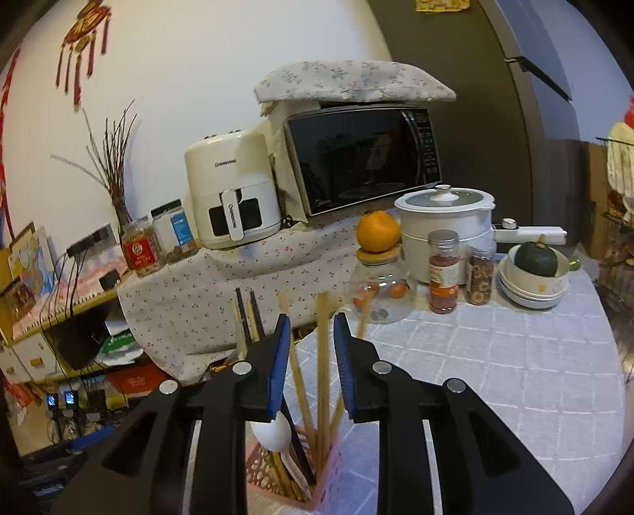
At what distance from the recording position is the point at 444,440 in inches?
1.95

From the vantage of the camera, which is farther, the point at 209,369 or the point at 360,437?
the point at 209,369

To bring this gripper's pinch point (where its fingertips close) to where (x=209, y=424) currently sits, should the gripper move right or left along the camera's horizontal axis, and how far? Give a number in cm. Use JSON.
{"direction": "left", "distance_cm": 2.9}

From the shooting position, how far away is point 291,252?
24.60 inches

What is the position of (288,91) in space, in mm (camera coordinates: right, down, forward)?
(-51, -358, 421)

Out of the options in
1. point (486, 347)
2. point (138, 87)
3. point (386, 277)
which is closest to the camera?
point (486, 347)

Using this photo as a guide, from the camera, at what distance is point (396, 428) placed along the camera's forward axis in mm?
50

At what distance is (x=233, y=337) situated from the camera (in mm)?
622

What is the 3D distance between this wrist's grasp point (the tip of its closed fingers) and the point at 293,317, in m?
0.540

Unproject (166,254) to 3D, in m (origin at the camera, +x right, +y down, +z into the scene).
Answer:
(-0.401, -0.022, 0.585)

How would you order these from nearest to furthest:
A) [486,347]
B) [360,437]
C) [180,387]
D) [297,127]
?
[180,387] < [360,437] < [486,347] < [297,127]

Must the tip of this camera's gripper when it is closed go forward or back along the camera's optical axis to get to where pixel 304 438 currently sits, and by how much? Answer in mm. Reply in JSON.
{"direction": "forward", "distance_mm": 48}

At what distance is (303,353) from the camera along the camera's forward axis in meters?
0.413

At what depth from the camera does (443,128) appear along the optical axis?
2.416 feet

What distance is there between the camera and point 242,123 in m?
0.743

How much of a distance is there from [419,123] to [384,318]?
0.553m

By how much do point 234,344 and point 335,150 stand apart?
0.570 m

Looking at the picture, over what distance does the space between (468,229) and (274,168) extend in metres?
0.528

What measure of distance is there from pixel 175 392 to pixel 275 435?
128mm

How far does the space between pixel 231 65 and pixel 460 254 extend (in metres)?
0.955

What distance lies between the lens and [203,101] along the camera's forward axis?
2.195 feet

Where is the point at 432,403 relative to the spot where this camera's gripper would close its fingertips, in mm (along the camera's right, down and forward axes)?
(37, 8, -68)

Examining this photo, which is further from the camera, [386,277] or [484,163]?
[484,163]

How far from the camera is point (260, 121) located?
29.92 inches

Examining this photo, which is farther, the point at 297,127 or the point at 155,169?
the point at 155,169

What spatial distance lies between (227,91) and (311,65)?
41.4 centimetres

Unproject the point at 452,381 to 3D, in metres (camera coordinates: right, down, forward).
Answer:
(0.046, 0.040, 0.065)
